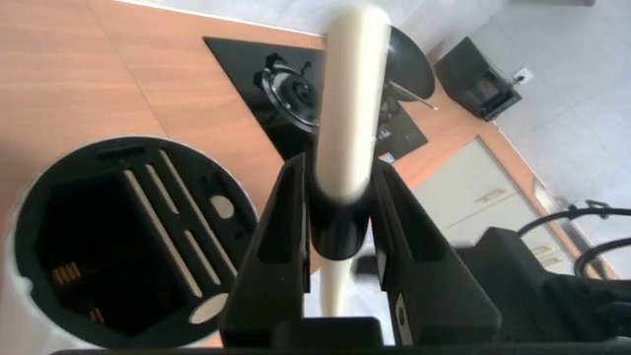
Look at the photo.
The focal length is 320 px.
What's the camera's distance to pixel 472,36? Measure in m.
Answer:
Relative to the camera, pixel 472,36 sits at a depth of 1.91m.
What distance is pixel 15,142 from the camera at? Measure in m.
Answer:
The camera sees pixel 15,142 at a depth of 0.35m.
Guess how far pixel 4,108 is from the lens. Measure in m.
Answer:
The image puts pixel 4,108 at a depth of 0.36m.
